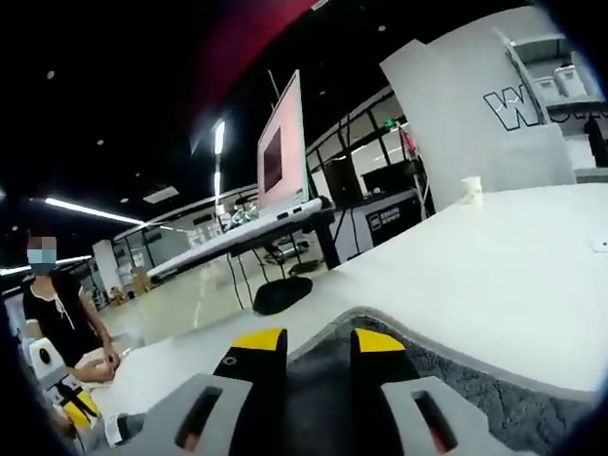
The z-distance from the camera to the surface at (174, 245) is 5.2 metres.
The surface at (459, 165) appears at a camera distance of 1.7 metres.
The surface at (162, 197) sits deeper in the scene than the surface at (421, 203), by 2.2 metres.
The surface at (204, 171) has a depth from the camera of 4.3 metres.
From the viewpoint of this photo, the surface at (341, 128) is 4.0 metres away.
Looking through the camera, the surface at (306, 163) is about 0.3 metres away.
